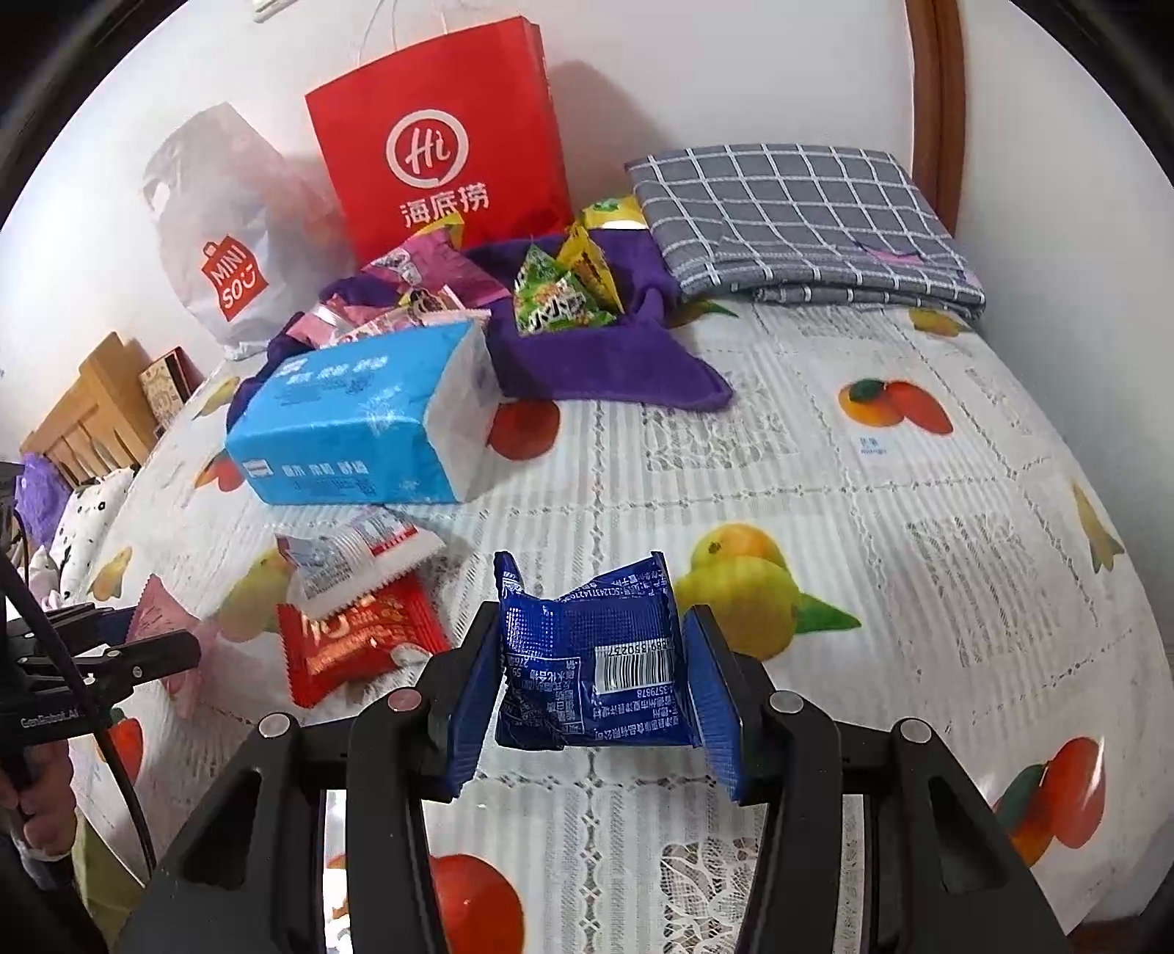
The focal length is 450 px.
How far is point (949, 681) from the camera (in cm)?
12.6
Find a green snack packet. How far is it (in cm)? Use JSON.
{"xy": [552, 299], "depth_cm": 27.5}
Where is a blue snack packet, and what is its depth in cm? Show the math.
Location: (593, 660)
Opposite edges: (502, 651), (682, 650)
Size in the image = sqrt((682 - 502)**2 + (651 - 650)**2) = 180 px
Physical size ~ 4.4 cm
Depth = focal length * physical size / size in the image = 450 * 4.4 / 180 = 11.0 cm
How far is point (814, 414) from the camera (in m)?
0.229
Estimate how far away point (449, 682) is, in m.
0.083
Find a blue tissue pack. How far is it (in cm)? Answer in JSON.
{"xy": [385, 419], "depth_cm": 18.2}
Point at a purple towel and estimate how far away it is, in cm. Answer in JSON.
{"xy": [629, 359], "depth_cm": 23.8}
